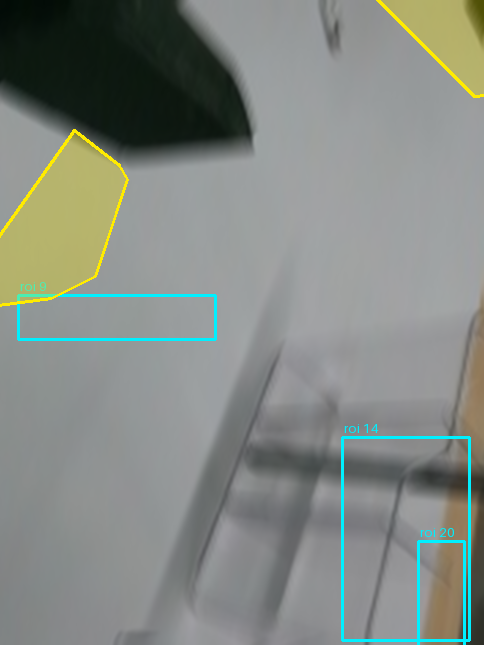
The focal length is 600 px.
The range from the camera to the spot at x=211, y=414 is 25.9 cm.
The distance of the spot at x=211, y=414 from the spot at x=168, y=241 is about 7.6 cm.
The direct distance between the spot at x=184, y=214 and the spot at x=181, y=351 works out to 6.0 cm.
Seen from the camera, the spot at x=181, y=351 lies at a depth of 25.1 cm.
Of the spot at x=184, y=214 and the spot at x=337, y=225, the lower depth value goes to the spot at x=184, y=214.
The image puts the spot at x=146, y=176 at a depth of 25.0 cm.
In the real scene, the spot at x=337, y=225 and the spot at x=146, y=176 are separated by 13.7 cm, point to point.
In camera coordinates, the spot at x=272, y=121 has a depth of 31.7 cm.
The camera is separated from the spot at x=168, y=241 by 25.4 cm.
